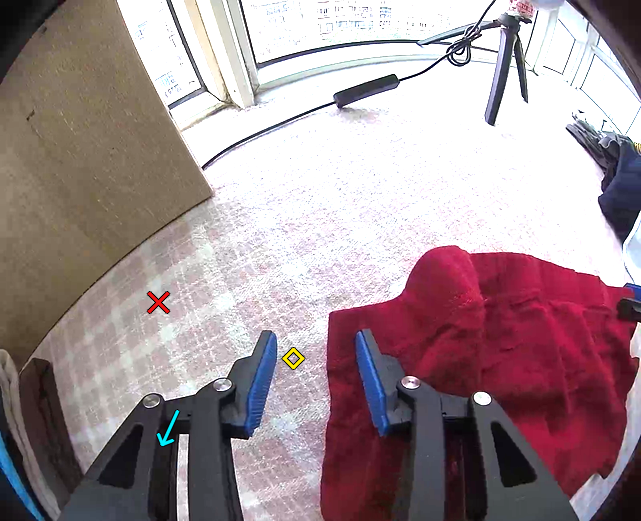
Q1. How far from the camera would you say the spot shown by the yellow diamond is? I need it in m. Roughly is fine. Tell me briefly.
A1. Roughly 0.13 metres.

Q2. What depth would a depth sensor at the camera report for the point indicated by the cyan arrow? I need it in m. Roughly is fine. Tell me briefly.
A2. About 0.05 metres.

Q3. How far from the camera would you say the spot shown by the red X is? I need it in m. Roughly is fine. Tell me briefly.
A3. Close to 0.14 metres.

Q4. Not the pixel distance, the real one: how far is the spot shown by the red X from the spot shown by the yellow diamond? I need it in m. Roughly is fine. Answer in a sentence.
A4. It's about 0.10 metres.

